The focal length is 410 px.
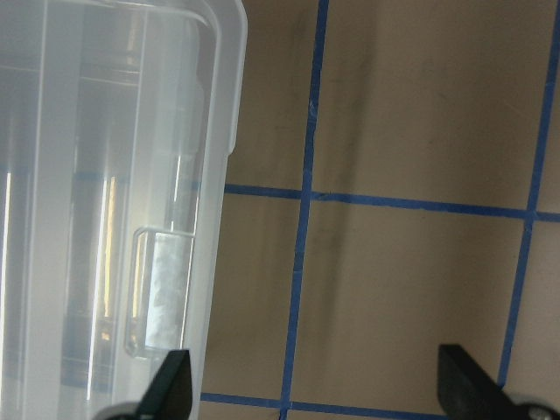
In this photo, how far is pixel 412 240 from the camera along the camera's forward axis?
1.422 feet

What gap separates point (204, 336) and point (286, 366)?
0.705 feet

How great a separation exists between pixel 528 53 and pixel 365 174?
201mm

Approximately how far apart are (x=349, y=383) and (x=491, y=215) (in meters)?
0.240

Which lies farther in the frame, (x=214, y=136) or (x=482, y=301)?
(x=482, y=301)

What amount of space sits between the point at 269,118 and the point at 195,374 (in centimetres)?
25.5

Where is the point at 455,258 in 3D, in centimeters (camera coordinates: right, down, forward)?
(18.7, 5.1, 43.6)

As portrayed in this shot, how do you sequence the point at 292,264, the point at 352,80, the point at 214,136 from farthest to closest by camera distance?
the point at 292,264 → the point at 352,80 → the point at 214,136

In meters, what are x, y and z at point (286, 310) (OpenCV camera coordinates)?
(0.006, 0.109, 0.447)

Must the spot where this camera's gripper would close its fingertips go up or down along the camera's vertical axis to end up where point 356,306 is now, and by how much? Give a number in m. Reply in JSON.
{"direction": "down", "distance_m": 0.047}

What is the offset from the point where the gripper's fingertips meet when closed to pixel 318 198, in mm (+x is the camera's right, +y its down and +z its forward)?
(27, -72, 268)

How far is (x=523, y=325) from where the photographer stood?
0.445 metres

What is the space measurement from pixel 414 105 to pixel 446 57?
0.184 feet

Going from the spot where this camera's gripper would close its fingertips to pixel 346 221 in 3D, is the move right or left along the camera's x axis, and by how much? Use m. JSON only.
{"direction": "right", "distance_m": 0.057}

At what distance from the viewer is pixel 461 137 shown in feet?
1.371

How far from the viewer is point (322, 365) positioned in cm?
45.5

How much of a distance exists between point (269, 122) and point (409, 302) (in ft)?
0.804

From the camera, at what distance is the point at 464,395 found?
0.124 metres

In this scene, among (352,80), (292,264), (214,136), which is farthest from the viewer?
(292,264)

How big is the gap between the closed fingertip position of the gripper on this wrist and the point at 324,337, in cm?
30.3

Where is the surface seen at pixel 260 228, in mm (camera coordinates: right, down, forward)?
(-22, 19, 434)

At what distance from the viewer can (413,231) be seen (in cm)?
43.2

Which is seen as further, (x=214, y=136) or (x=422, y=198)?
(x=422, y=198)

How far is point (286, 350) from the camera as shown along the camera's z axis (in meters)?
0.453

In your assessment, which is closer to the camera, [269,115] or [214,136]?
[214,136]

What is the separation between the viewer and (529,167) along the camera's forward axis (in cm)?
42.1

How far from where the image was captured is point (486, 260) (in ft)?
1.428
